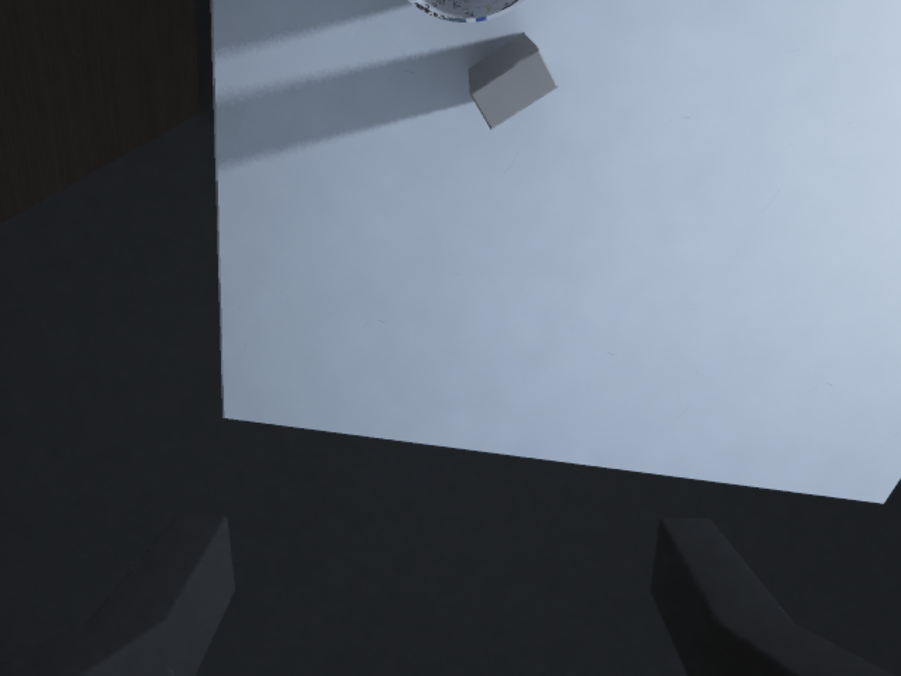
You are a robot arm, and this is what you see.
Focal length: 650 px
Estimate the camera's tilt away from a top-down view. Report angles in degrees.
30°
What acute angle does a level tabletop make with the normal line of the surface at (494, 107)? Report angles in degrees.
90°
